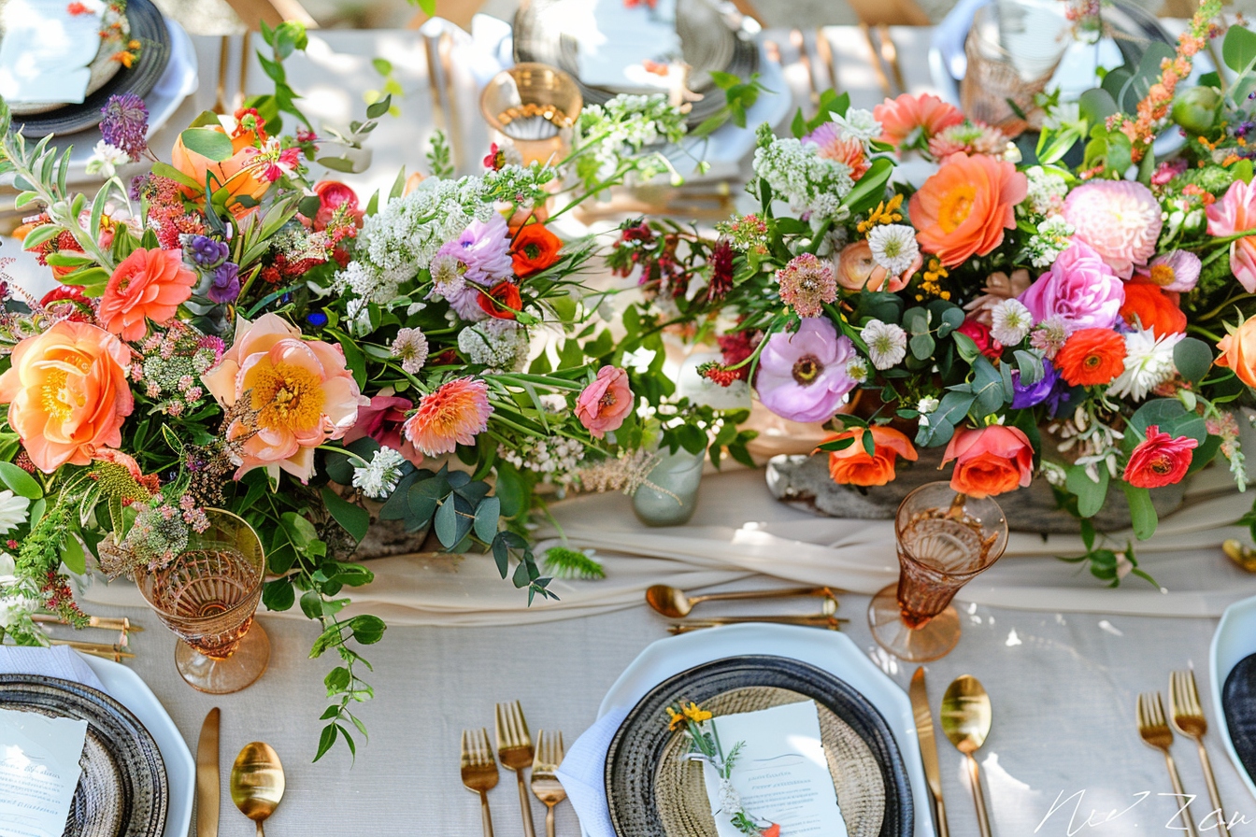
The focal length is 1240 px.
**Compute the norm of the vector from the gold spoon @ (x=683, y=602) to the peach rose @ (x=284, y=394). Use cm. Roughly is fine. Format: JSON**
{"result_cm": 40}

**Estimate the true distance between the amber glass goblet @ (x=934, y=569) and the drinking glass @ (x=214, y=605). Use cm. Roughly is fine. Format: JSON**
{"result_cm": 54}

**Point (x=1193, y=604) and point (x=1020, y=61): distance in cm? Roughly is fine. Format: JSON**
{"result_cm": 51}

**Need to know the nearer one: the drinking glass @ (x=214, y=605) or point (x=1193, y=604). Format: JSON**
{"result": "drinking glass @ (x=214, y=605)"}

**What distance is the peach rose @ (x=284, y=394) from the camera at in cm? Roughly is fine. Format: JSON**
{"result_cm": 79}

**Find the distance between the amber glass goblet @ (x=934, y=569) and the camera. Use cm. Roughly is fine. Format: JSON**
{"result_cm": 95}

**Out of the gold spoon @ (x=683, y=602) and point (x=237, y=502), which one is the farther away? Format: JSON**
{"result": "gold spoon @ (x=683, y=602)"}

**What's the distance to point (x=401, y=625) from the camera position in cm? Roughly is fine. Format: JSON**
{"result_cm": 102}

